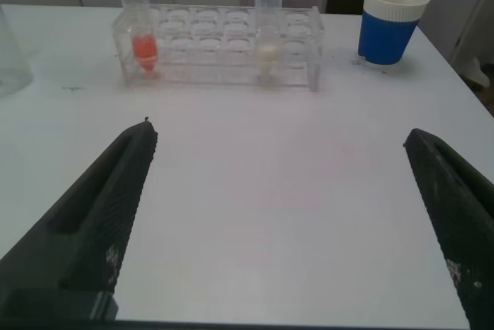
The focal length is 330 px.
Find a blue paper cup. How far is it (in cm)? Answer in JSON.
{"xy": [394, 10], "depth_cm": 38.4}
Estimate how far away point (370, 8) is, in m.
0.400
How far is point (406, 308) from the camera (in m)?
0.223
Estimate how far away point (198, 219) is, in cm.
27.0
